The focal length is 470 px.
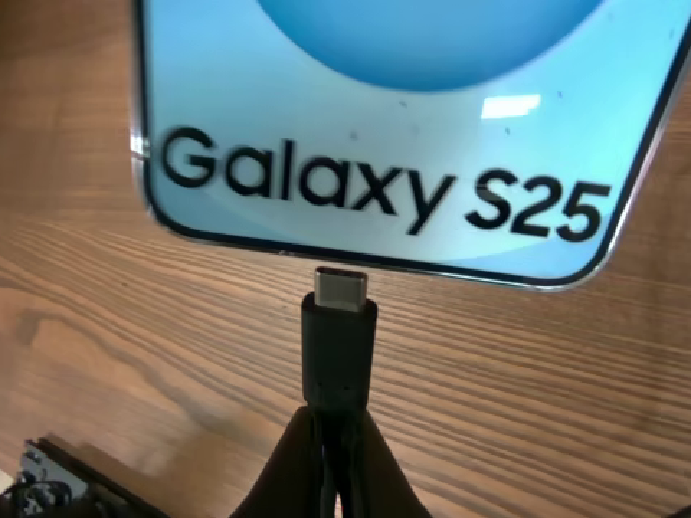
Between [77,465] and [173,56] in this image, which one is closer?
[173,56]

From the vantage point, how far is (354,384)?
86mm

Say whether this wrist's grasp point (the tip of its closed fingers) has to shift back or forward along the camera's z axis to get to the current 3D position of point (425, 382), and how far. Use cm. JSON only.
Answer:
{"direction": "forward", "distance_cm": 22.6}

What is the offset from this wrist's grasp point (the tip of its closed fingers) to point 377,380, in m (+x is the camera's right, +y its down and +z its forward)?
(0.026, 0.053, 0.241)

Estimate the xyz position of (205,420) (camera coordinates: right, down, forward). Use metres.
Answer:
(-0.121, 0.140, 0.399)

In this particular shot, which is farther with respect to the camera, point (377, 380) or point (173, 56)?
point (377, 380)

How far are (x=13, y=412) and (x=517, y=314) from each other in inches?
22.01

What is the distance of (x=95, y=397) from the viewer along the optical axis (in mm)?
466

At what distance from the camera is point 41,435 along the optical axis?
49.4cm

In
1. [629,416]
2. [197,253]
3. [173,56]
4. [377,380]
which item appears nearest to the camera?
[173,56]

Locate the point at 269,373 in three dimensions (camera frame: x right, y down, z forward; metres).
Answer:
(-0.061, 0.093, 0.378)

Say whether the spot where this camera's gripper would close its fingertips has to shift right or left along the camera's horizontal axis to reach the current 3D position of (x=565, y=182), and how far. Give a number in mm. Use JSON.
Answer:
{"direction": "right", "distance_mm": 32}

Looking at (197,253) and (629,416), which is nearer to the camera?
(629,416)

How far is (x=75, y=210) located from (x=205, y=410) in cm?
30.3

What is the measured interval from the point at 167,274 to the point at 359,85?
1.404 ft

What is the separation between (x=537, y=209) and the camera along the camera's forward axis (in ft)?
0.21

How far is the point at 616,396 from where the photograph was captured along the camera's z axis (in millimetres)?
270

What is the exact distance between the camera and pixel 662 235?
27.4cm

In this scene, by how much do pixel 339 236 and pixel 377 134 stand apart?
0.051ft

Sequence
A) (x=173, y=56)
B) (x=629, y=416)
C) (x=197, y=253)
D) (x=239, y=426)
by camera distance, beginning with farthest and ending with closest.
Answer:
1. (x=197, y=253)
2. (x=239, y=426)
3. (x=629, y=416)
4. (x=173, y=56)

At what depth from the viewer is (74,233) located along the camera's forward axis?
1.738 ft

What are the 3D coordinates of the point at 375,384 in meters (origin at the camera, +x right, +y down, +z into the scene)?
(0.021, 0.090, 0.336)

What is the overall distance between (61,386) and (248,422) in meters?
0.26

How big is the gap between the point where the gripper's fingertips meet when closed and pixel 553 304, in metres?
0.24

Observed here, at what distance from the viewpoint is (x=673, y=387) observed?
0.850 feet

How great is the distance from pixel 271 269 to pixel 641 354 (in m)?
0.27

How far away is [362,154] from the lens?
0.209 ft
